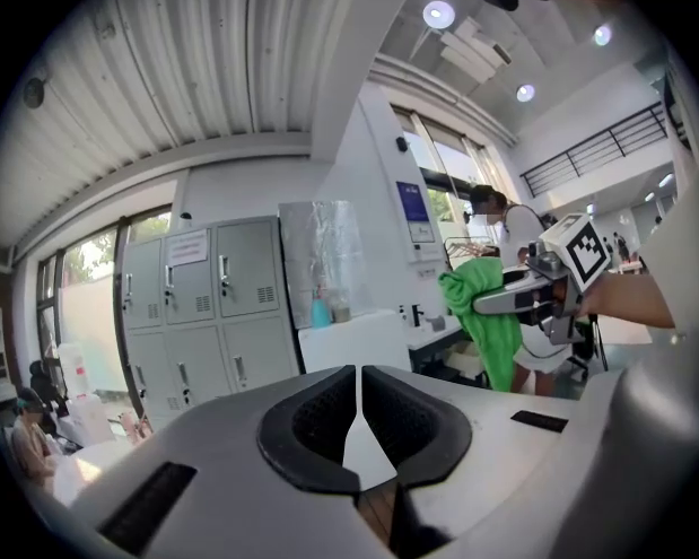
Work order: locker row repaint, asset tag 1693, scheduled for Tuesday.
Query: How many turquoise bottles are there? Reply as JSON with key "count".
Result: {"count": 1}
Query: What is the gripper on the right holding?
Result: It is holding a green cloth.
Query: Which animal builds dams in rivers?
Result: The beaver
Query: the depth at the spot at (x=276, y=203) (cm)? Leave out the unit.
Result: 123.8
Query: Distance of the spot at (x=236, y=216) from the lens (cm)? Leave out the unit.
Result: 113.9
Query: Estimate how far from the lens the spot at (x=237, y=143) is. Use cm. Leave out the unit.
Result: 108.7
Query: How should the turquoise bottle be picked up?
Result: Gently around its body, kept upright.
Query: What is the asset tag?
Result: 1693
